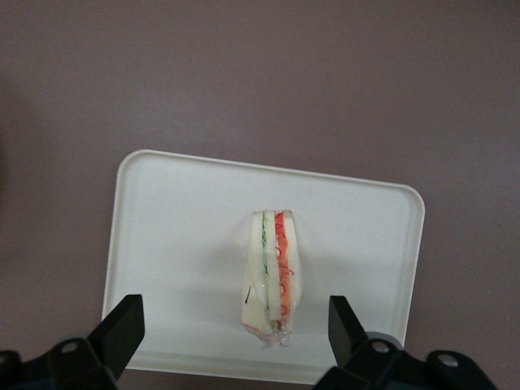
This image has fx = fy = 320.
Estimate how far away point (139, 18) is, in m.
0.370
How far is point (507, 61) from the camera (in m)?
0.400
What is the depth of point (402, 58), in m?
0.392
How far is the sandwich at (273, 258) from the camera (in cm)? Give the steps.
Physical span ~ 15.1 cm
Opposite edges: (268, 345), (276, 211)
Apparent span = sqrt((276 - 268)**2 + (345 - 211)**2) = 134 px
Distance = focal length * physical span / apparent span = 320 * 15.1 / 134 = 36.1 cm
